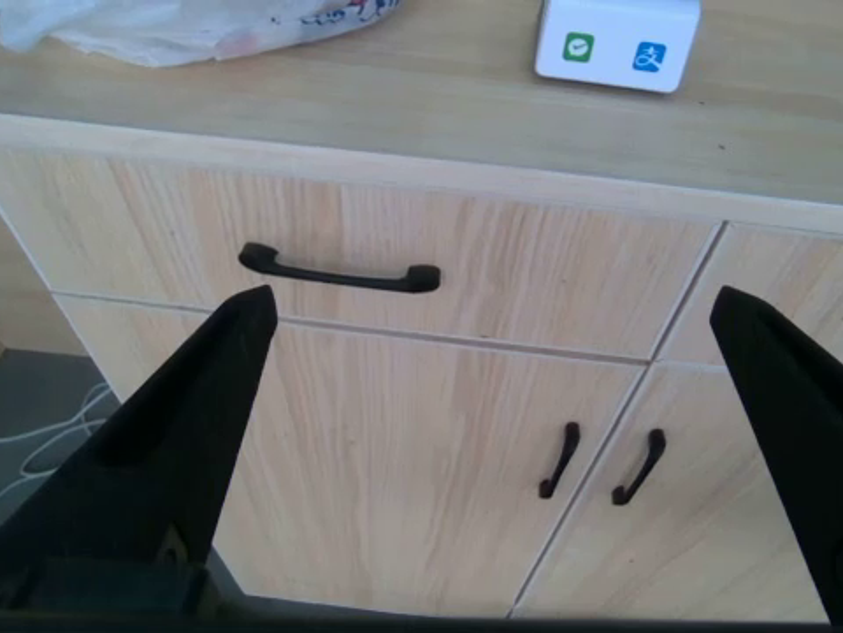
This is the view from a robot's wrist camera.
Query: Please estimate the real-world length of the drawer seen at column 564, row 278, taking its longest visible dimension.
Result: About 43.0 centimeters.
